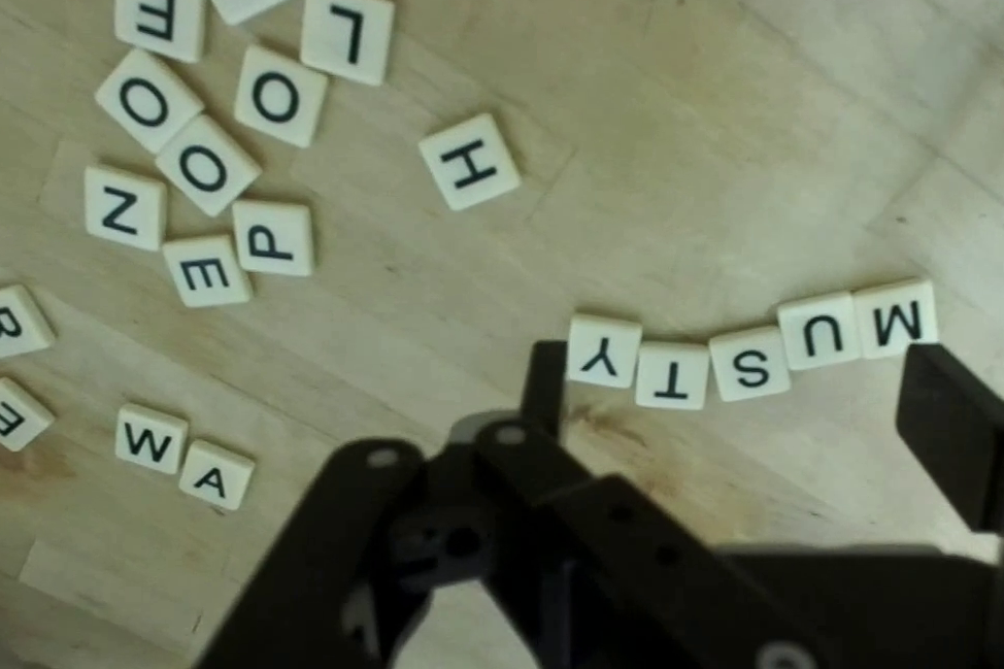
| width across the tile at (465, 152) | 1.9 centimetres |
